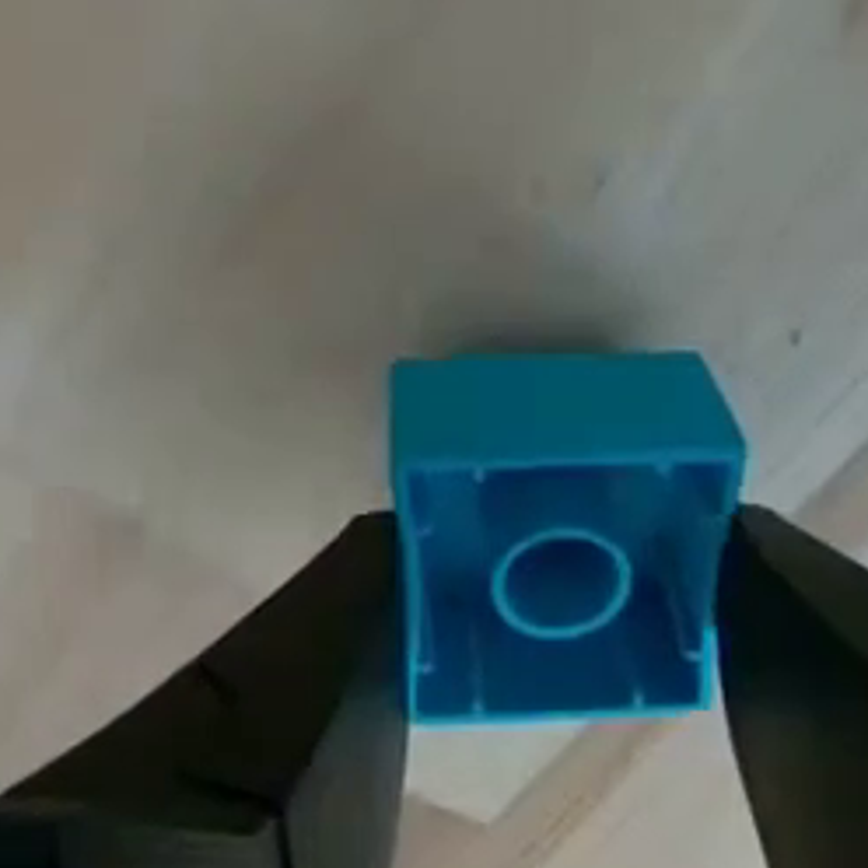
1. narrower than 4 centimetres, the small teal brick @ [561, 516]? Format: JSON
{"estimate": true}
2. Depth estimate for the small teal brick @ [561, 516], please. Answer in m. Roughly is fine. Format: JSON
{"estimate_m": 0.10}
